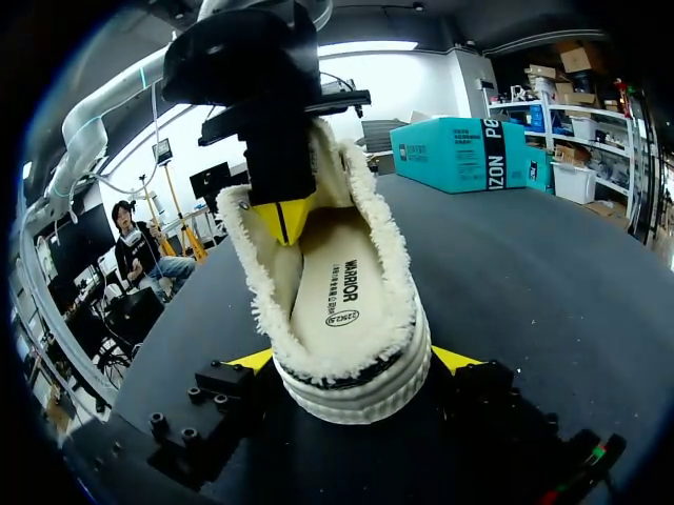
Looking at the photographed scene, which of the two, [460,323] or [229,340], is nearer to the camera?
[460,323]

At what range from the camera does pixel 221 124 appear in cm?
11.0

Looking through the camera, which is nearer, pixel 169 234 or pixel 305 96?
pixel 305 96

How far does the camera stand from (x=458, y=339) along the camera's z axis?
0.11 m

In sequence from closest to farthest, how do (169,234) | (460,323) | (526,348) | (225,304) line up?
(526,348), (460,323), (225,304), (169,234)

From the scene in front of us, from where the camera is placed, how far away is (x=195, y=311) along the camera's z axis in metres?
0.18

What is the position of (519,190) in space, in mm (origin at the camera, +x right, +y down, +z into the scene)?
(360, -166, 353)

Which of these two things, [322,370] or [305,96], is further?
[305,96]

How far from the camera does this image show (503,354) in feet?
0.30

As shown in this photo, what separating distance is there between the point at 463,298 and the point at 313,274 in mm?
102

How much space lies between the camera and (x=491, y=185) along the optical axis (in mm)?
359

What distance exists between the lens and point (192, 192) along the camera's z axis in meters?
2.86

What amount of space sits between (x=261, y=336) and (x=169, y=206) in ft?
12.99

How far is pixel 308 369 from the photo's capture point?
0.07 meters

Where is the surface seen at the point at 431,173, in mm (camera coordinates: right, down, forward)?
(168, -201, 416)

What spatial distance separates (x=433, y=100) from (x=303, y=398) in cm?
380.6

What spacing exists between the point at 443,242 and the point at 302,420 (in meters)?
0.20

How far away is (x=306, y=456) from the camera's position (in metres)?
0.07

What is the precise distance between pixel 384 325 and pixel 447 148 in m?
0.38

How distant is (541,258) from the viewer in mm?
151

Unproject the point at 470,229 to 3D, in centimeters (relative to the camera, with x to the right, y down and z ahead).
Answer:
(13.6, -4.4, 22.6)

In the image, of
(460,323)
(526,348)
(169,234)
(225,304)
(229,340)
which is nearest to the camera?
(526,348)

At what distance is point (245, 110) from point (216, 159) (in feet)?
12.36
